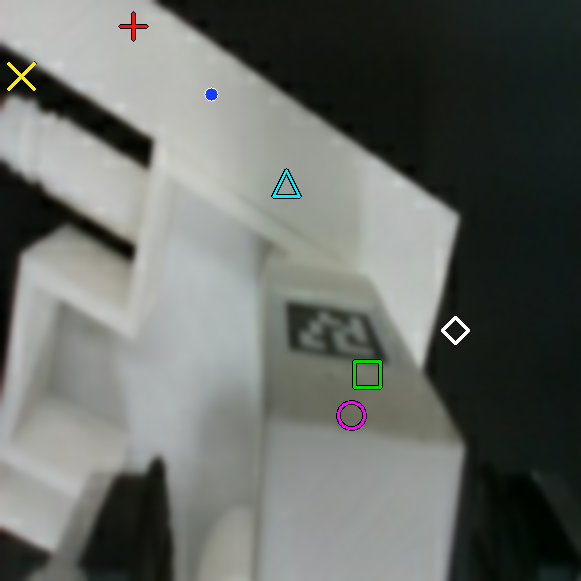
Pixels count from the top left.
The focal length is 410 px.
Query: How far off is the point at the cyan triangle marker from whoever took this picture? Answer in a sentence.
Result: I'd say 12.6 cm.
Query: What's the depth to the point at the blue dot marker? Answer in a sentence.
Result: It's about 12.1 cm away.
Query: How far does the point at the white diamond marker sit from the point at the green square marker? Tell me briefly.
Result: About 10.3 cm apart.
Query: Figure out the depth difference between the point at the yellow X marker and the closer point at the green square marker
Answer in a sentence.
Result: The point at the yellow X marker is farther by 6.2 cm.
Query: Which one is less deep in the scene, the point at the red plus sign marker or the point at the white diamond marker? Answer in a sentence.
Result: It looks like the point at the red plus sign marker is nearer.
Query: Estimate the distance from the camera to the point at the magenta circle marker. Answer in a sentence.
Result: The point at the magenta circle marker sits about 6.6 cm away.
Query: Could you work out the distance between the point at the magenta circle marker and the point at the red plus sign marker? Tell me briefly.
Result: Approximately 9.1 cm.
